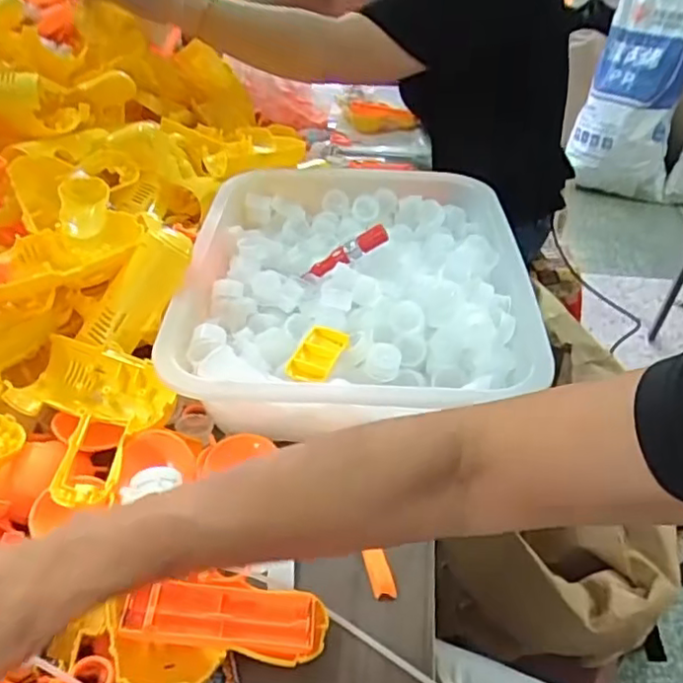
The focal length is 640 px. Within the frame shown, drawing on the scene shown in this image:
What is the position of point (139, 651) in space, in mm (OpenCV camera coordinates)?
(-118, 181, 376)

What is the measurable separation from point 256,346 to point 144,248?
0.407 ft

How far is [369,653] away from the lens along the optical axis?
389 millimetres

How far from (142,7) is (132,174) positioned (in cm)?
31.8

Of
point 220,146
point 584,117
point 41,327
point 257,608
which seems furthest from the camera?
point 584,117

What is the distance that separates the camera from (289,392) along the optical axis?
443mm

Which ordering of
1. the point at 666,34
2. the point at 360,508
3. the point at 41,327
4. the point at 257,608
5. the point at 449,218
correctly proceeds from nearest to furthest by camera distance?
the point at 360,508
the point at 257,608
the point at 41,327
the point at 449,218
the point at 666,34

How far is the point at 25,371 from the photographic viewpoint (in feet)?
1.852

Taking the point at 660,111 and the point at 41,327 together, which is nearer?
the point at 41,327

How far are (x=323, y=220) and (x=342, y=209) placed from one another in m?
0.029

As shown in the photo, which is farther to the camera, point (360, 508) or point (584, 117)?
point (584, 117)

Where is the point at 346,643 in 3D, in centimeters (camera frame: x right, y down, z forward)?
(0.3, 18.5, 39.5)

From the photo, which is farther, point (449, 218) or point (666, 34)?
point (666, 34)

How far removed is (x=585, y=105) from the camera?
231.4 cm

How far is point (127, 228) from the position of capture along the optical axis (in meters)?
0.557

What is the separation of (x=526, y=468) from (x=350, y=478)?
0.283ft

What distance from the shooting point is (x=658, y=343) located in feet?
5.710

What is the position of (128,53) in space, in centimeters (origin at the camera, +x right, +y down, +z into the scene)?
(-28.1, -38.1, 85.0)

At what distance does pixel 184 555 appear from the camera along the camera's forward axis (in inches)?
11.76

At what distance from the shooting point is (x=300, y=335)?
550 millimetres

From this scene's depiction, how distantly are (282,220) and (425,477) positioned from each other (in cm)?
44.3

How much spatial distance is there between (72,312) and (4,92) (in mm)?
242

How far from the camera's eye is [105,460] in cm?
49.2
